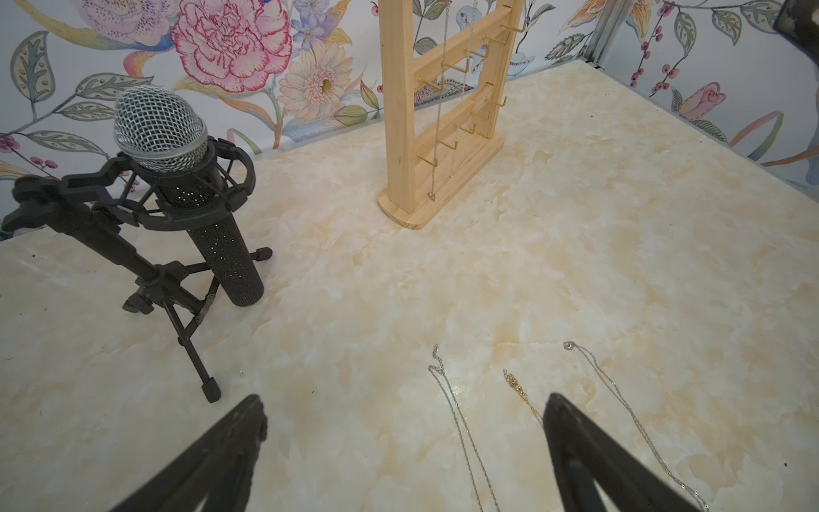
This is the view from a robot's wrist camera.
Operator: On which side, left or right, of the fingers is the microphone at (160, 132)? Answer in a sentence.
Robot: To reach the microphone at (160, 132), the hand has to go left.
Operator: Tell me the gap between the fingertips and the tripod. Report lengths in meters. Answer in a sentence.
Robot: The tripod lies roughly 0.272 metres from the fingertips.
Operator: Approach-axis distance from fingertips to the microphone at (160, 132), please. Report lengths in meters. Answer in a sentence.
Robot: Moving straight along its axis, the tool tip reaches the level of the microphone at (160, 132) after 0.139 metres.
